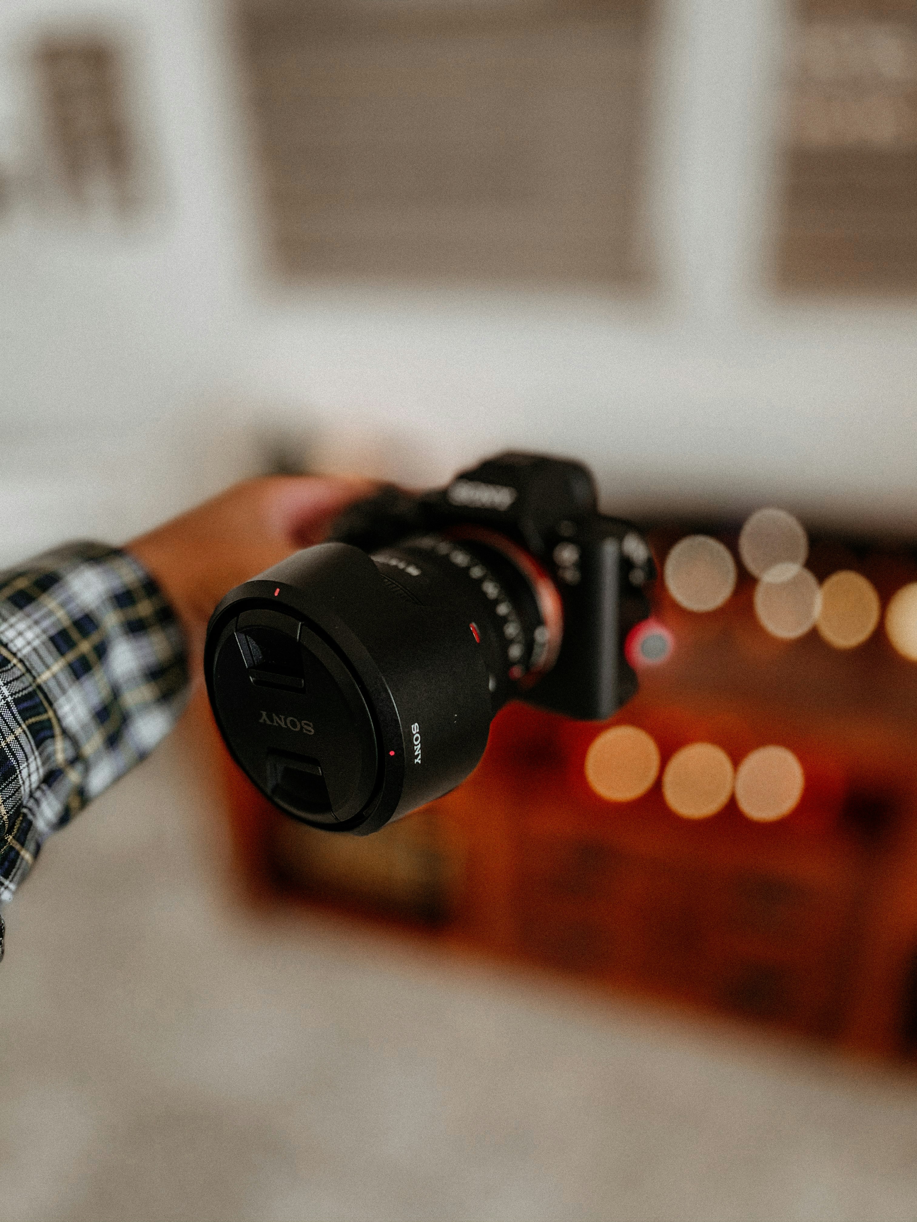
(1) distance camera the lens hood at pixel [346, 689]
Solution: Roughly 39.9 cm.
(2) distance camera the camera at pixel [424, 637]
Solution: Roughly 41.6 cm.
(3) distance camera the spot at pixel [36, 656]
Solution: Roughly 47.7 cm.
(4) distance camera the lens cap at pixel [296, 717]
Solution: Roughly 41.1 cm.
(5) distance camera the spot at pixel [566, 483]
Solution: Roughly 52.6 cm.
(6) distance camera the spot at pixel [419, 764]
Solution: Roughly 40.5 cm.
